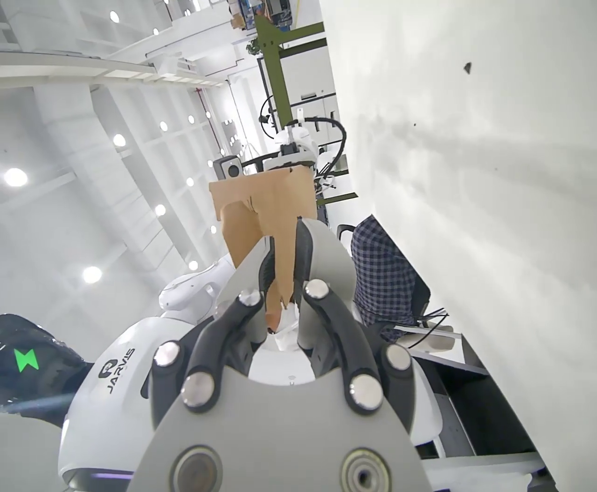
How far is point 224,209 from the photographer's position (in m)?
0.18

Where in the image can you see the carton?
(262, 205)

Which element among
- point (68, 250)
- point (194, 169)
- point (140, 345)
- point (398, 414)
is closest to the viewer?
point (398, 414)

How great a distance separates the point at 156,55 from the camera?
4379 millimetres

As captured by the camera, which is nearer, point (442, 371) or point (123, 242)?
point (442, 371)

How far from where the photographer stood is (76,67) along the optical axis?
2986 mm

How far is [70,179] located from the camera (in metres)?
3.33

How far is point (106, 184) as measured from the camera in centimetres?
382.7

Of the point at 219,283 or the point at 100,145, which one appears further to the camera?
the point at 100,145

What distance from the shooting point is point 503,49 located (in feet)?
0.38

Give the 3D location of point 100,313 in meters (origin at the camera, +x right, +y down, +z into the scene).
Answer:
(-3.262, 1.308, 3.646)

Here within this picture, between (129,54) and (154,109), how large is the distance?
1.14 metres

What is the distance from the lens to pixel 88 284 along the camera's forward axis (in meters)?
3.57

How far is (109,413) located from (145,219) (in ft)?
16.77

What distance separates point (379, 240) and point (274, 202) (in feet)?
1.89

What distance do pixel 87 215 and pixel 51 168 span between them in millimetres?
884

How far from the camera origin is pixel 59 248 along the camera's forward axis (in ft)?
10.65

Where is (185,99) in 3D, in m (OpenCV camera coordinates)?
(-3.003, -3.948, 6.132)
